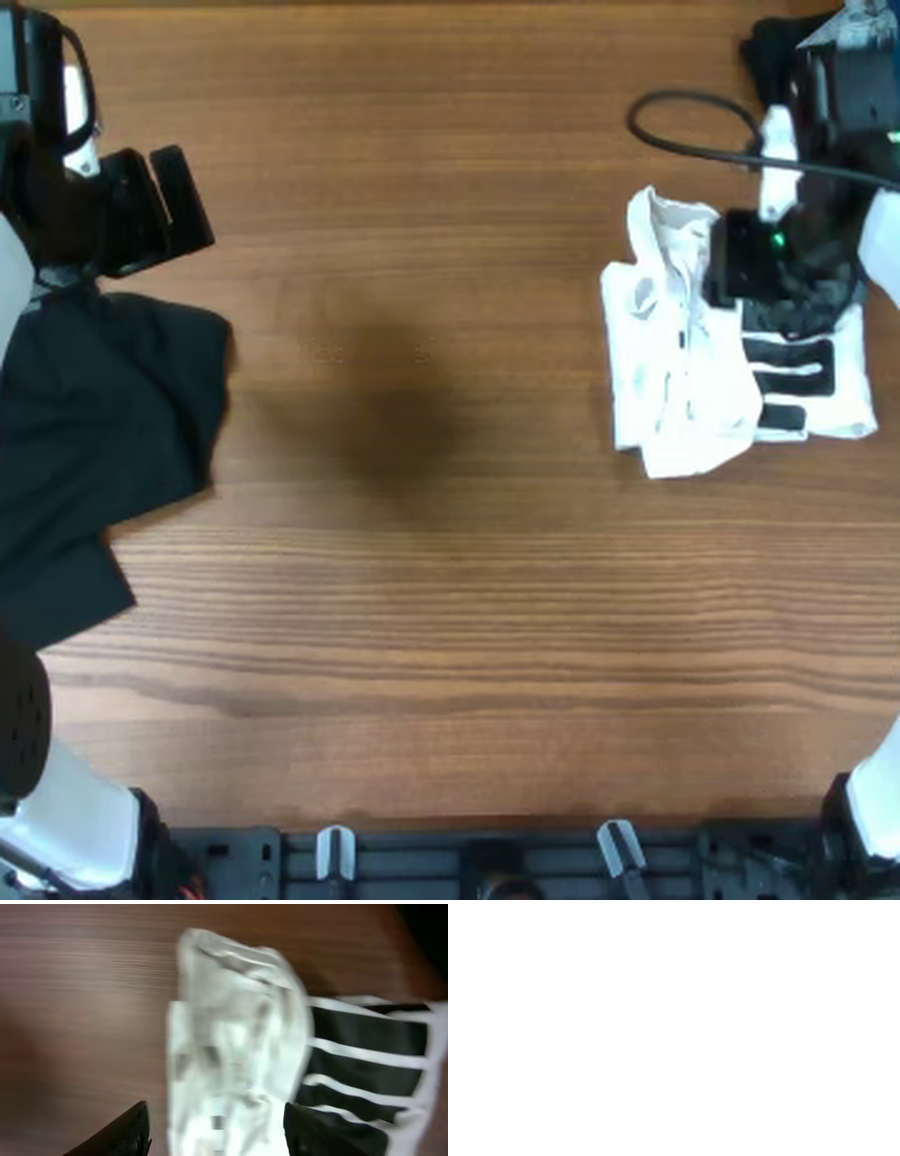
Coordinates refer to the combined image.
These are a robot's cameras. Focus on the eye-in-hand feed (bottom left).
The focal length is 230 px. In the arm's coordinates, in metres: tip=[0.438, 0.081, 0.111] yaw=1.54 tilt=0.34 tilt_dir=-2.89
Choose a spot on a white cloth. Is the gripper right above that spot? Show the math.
White cloth: pixel (238, 1044)
Going straight down, the gripper lands at: (234, 1056)
Error right in the picture ≈ 0.003 m
Error up in the picture ≈ 0.011 m
Picture right, in the arm's axes = (cos(yaw), sin(yaw)) = (cos(1.54), sin(1.54)) = (0.031, 1.000)
Picture up, in the arm's axes = (-sin(yaw), cos(yaw)) = (-1.000, 0.031)
Move = error right × picture right + error up × picture up = 0.003 × (0.031, 1.000) + 0.011 × (-1.000, 0.031) = (-0.011, 0.003) m
New position = tip + move = (0.438, 0.081) + (-0.011, 0.003) = (0.427, 0.084) m
Distance to move = √((-0.011)² + 0.003²) = 0.011 m
Lined up (within 0.02 m)? 0.011 < 0.02, so yes
